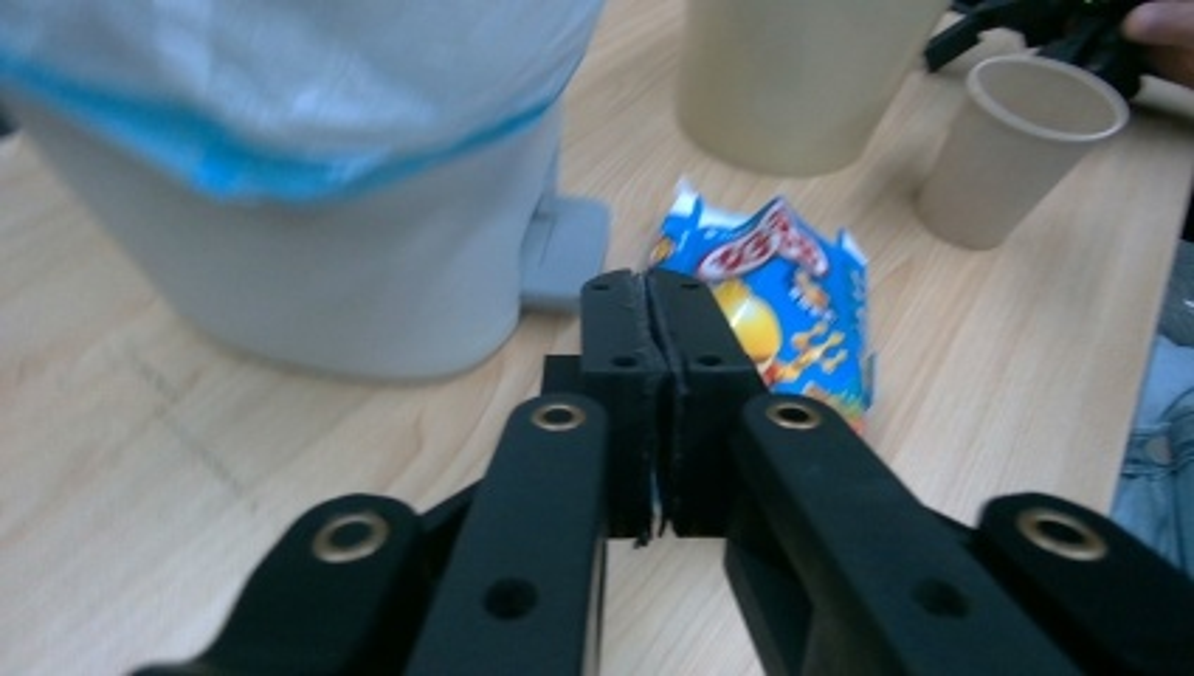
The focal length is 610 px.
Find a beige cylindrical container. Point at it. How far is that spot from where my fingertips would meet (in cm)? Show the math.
Where the fingertips would meet: pixel (652, 373), depth ≈ 11.2 cm
Beige cylindrical container: pixel (792, 63), depth ≈ 32.8 cm
Forward = object depth - fingertip depth = 32.8 - 11.2 = 21.6 cm
Right of the fingertips ≈ 9.7 cm
Down from the fingertips ≈ -15.4 cm
Distance = sqrt(forward^2 + right^2 + down^2) = sqrt(21.6^2 + 9.7^2 + (-15.4)^2) = 28.2 cm
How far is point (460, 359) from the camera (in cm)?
27.4
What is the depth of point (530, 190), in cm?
24.9
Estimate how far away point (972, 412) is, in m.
0.286
